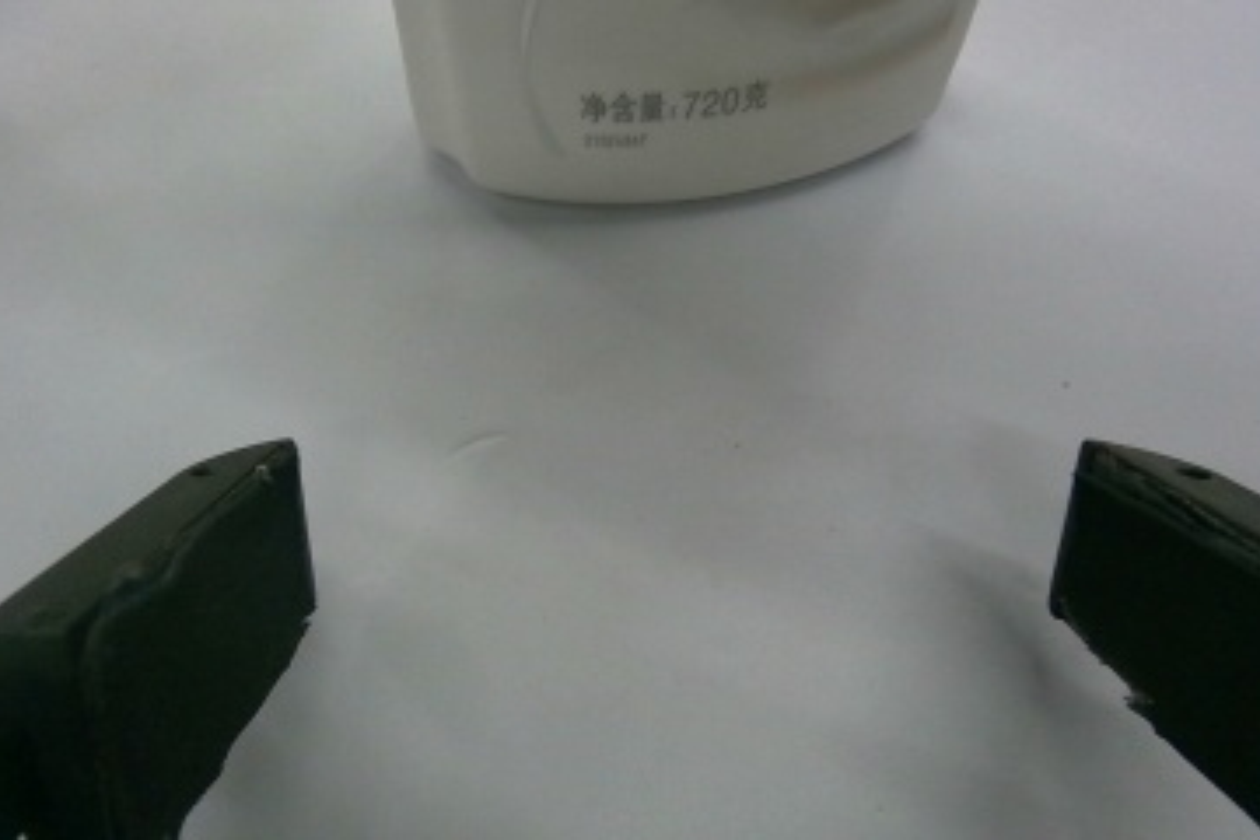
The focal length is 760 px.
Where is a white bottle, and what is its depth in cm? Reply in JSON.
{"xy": [593, 99], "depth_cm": 11.8}
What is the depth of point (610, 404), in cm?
12.1
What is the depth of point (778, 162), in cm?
13.4
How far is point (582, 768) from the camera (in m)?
0.096
